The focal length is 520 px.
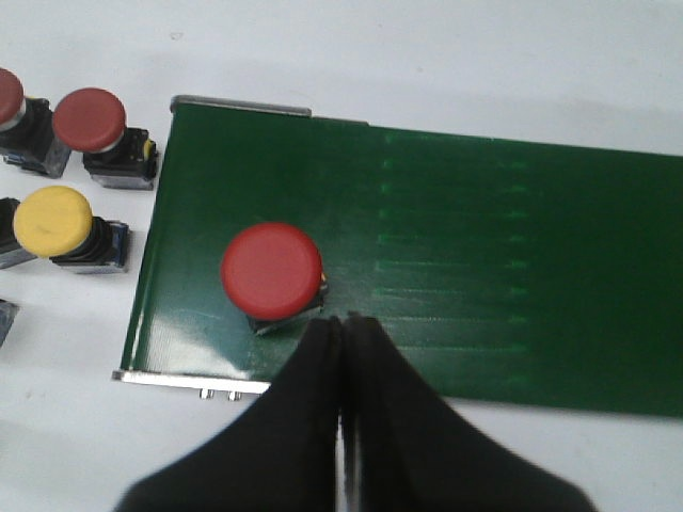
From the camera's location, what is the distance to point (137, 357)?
256mm

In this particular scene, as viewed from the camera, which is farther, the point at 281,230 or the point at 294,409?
the point at 281,230

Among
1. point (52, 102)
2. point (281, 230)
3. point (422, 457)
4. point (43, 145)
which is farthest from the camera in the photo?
point (52, 102)

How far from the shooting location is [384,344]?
4.06 inches

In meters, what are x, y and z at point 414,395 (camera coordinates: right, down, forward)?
(0.011, 0.026, 0.083)

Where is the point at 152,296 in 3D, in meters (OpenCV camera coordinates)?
(-0.096, 0.032, 0.265)

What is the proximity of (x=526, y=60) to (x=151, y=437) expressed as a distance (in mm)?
369

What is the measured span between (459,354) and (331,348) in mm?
176

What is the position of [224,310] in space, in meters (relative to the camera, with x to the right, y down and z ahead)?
(-0.060, 0.040, 0.265)

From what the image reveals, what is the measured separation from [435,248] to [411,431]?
21.4 cm

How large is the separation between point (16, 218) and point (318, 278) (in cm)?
16.4

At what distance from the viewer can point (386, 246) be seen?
280 mm

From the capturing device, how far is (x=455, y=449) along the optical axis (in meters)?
0.068

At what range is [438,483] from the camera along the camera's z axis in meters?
0.060

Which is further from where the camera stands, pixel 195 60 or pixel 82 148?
pixel 195 60

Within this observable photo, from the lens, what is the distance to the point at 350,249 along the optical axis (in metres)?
0.279

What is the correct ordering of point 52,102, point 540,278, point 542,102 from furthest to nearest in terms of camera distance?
point 542,102 > point 52,102 > point 540,278

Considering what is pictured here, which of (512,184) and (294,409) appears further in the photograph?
(512,184)

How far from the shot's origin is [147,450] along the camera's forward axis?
310mm

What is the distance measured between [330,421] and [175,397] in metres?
0.263

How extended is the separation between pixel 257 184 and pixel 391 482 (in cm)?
23.1

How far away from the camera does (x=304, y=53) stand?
0.391 m

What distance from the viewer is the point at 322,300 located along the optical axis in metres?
0.265
